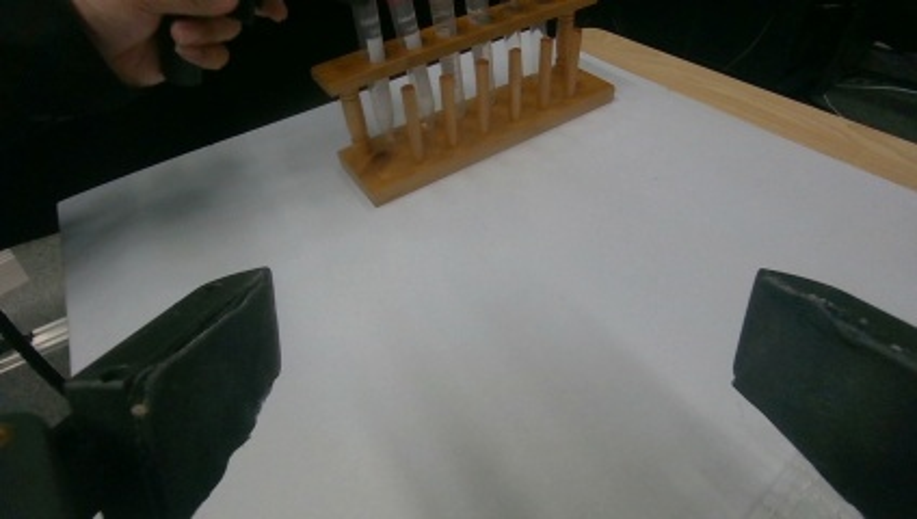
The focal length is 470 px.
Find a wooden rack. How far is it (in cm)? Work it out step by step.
Pixel: (396, 165)
Endpoints: (453, 37), (492, 154)
Size in the image = sqrt((492 - 453)^2 + (154 - 37)^2) = 123 px
Real size ≈ 9.0 cm
Depth = focal length * real size / size in the image = 470 * 9.0 / 123 = 34.4 cm
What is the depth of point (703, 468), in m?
0.203
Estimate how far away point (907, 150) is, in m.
0.370
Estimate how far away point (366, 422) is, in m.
0.231
